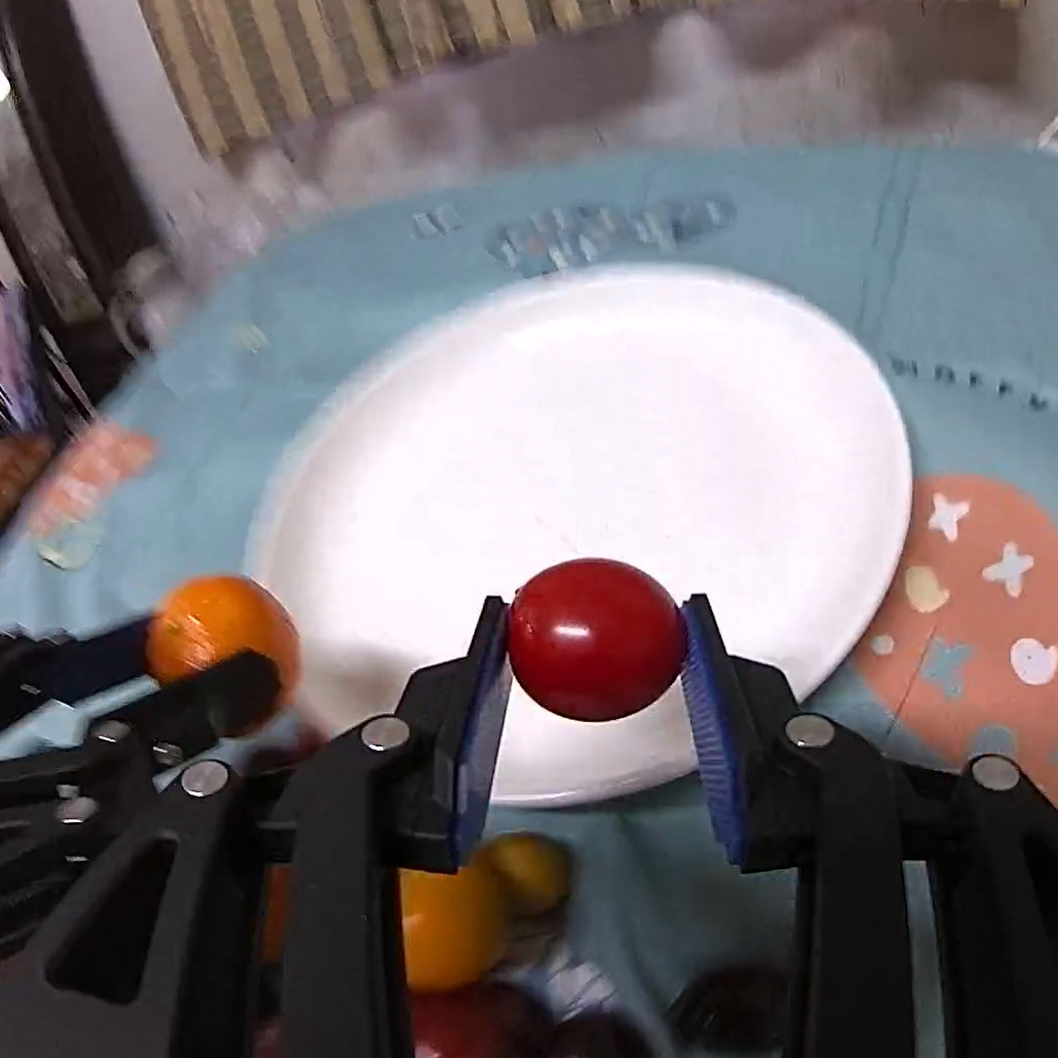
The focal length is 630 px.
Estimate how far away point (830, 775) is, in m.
0.07
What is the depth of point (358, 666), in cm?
21.0
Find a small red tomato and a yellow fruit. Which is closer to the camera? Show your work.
Small red tomato: pixel (594, 634), depth ≈ 10.5 cm
Yellow fruit: pixel (532, 864), depth ≈ 14.3 cm
Depths: 10.5 < 14.3
Closer: small red tomato
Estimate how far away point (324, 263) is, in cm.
52.2
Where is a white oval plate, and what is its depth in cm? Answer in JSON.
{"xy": [690, 427], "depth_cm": 26.4}
